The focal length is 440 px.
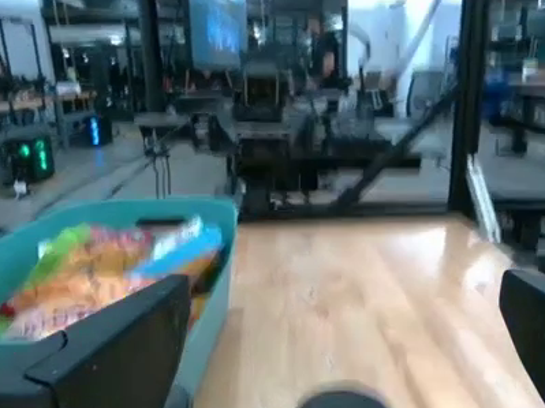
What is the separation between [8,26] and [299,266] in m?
5.54

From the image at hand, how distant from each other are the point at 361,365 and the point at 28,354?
1.193ft

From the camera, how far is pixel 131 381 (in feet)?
0.26

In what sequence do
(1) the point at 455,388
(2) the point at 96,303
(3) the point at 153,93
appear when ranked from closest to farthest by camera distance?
1. (2) the point at 96,303
2. (1) the point at 455,388
3. (3) the point at 153,93

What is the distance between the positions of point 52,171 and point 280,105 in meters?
4.67

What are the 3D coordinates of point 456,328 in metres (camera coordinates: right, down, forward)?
(0.189, 0.127, 0.438)

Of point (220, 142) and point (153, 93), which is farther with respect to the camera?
point (153, 93)

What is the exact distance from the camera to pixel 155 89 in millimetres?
1188

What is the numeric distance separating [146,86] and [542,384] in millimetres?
1214

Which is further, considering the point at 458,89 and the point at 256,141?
the point at 458,89

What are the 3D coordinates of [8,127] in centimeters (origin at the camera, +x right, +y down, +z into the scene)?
(-257.8, -75.2, 450.4)

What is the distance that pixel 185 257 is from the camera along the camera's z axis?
1.273 ft

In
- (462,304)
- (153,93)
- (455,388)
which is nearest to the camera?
(455,388)

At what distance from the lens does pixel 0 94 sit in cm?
435.9

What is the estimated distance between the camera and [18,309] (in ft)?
1.07

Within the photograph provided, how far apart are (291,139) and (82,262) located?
0.953 ft

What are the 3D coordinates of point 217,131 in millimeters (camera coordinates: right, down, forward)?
(-68, -91, 567)

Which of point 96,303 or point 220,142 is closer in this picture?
point 96,303

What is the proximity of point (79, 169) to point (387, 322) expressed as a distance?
191.17 inches

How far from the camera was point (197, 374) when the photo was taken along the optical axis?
35.0 centimetres

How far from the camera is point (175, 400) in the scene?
7.63 inches

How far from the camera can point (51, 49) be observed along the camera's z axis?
5.21 m

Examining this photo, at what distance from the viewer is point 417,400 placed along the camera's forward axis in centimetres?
34.4
